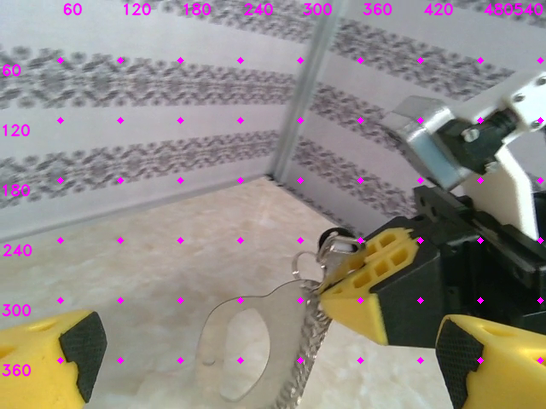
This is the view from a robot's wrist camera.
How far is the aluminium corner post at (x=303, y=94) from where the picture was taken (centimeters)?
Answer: Approximately 77.6 centimeters
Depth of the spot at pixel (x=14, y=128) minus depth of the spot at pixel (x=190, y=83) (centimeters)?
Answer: Approximately -15.6 centimeters
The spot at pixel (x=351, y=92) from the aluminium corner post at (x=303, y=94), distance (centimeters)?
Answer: Approximately 11.2 centimeters
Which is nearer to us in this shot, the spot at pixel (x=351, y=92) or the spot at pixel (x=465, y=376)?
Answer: The spot at pixel (x=465, y=376)
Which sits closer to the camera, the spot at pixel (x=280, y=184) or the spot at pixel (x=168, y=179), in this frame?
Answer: The spot at pixel (x=168, y=179)
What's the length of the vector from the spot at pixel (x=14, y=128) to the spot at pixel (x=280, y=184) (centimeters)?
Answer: Approximately 58.6 centimeters
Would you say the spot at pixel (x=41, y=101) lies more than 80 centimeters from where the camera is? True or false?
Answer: False
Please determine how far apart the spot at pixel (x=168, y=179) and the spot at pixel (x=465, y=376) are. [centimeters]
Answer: Approximately 60.4 centimeters
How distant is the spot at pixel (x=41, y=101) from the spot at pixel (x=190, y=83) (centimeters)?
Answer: Approximately 22.5 centimeters
